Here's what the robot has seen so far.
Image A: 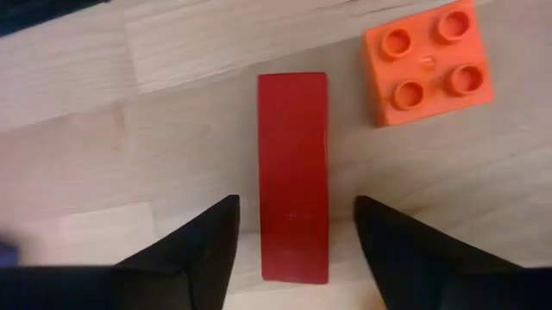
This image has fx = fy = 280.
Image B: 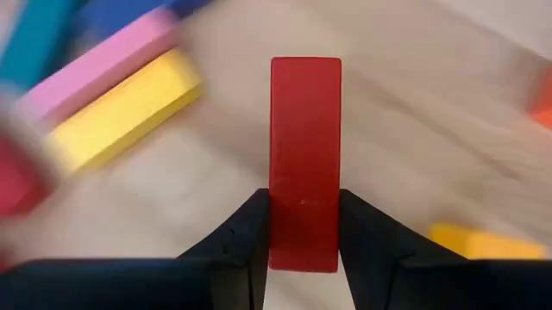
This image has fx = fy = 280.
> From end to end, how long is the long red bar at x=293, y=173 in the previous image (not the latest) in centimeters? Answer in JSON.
{"answer_cm": 6.9}
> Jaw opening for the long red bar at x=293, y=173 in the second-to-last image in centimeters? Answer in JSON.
{"answer_cm": 2.2}
